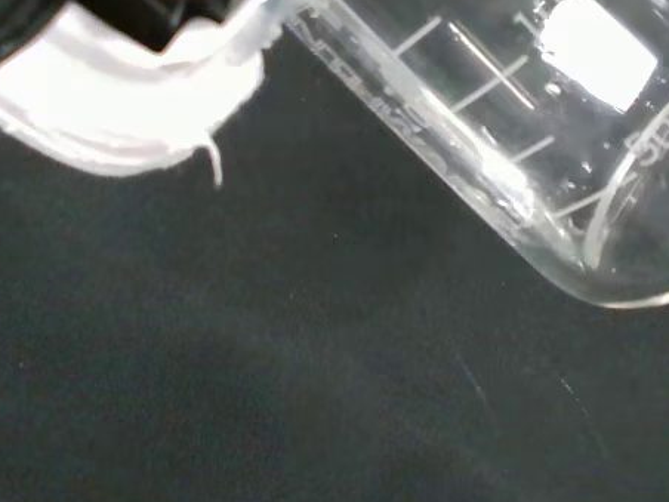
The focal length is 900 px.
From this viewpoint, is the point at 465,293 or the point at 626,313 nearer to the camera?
the point at 465,293

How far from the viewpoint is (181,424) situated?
234 millimetres

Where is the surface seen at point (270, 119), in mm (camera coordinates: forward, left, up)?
(266, 19, 39)

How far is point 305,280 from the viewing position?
25.8 cm

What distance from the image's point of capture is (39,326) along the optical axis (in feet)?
0.741

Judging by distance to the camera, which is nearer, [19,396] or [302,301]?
[19,396]

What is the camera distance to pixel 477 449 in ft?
0.875

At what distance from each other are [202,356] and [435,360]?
0.233 ft

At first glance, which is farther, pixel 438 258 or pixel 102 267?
pixel 438 258

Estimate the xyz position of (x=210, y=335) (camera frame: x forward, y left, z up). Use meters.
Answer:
(0.242, 0.033, -0.023)

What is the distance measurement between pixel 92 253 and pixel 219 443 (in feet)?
0.192

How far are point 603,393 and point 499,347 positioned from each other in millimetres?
41

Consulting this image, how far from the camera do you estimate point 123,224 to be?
240 millimetres

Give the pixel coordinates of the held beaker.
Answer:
[600, 108]

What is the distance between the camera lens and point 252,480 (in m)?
0.237

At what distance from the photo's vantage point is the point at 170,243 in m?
0.244

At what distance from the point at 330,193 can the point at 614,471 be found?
5.01 inches

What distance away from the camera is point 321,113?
273 millimetres
